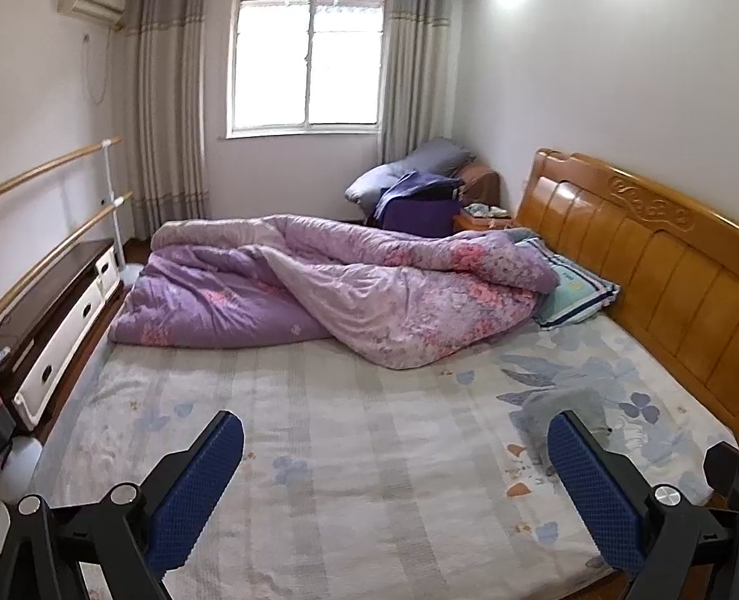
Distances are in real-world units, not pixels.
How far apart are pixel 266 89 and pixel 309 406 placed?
3169 millimetres

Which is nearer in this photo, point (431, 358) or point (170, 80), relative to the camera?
point (431, 358)

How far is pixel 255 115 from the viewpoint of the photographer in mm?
3204

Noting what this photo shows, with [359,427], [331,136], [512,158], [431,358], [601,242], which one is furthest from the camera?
[331,136]

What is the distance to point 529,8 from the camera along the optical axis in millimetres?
1920

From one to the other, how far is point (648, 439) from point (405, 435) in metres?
0.74

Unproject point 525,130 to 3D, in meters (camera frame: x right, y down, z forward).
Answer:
(1.058, -1.180, 2.305)

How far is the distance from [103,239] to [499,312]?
2.79 metres

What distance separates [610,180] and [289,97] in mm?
2857

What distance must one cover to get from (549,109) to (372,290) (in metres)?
1.76

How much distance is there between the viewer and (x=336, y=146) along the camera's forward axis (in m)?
3.34

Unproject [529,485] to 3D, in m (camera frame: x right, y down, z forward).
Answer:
(0.385, 0.452, 0.796)

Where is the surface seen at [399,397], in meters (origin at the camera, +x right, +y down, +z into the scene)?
(0.083, 0.279, 1.069)

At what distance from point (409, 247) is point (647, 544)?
1.47 m

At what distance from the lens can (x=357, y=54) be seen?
307.9 centimetres

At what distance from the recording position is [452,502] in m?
0.77

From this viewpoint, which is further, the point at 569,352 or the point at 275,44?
the point at 275,44

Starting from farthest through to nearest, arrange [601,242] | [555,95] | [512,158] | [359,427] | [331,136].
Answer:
[331,136] > [512,158] > [555,95] > [601,242] > [359,427]

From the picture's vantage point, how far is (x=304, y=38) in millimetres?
2913

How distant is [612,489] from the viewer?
0.08m

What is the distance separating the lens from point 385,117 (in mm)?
3223

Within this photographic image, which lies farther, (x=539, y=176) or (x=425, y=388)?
(x=539, y=176)

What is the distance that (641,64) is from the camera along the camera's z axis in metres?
1.19
